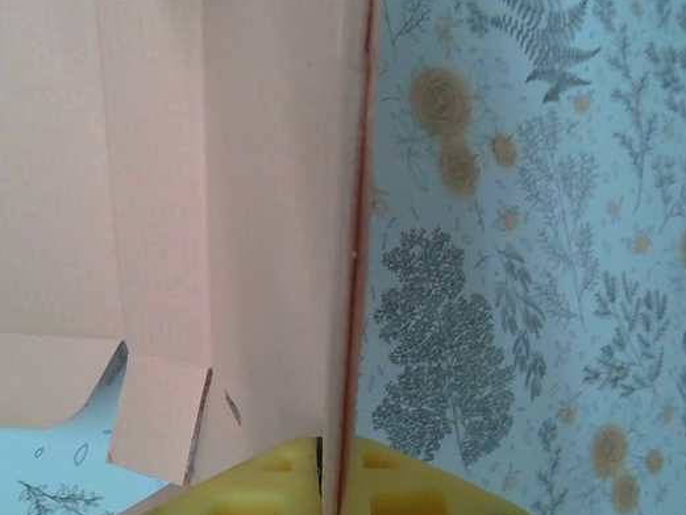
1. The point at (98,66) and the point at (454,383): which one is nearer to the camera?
point at (98,66)
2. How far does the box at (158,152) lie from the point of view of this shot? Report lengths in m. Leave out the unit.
0.174
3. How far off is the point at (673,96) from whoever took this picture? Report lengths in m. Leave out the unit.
0.417
